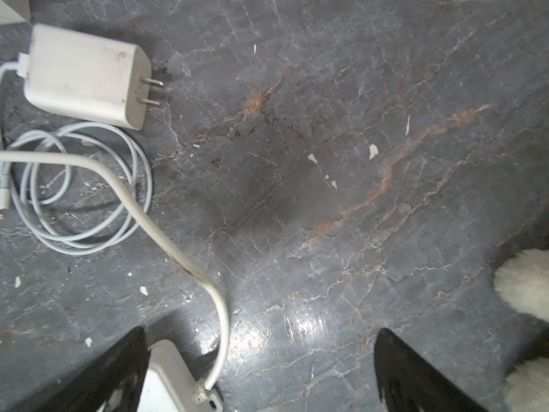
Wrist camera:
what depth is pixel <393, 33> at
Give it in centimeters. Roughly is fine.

18

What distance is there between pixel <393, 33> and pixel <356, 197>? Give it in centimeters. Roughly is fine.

12

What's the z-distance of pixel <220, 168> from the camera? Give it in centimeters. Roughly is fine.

17

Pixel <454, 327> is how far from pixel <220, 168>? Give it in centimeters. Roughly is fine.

22

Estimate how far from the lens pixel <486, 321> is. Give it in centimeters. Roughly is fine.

19

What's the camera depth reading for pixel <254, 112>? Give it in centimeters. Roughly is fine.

17

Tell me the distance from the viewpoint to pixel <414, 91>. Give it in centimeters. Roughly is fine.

18

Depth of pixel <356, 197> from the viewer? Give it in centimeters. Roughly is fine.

18

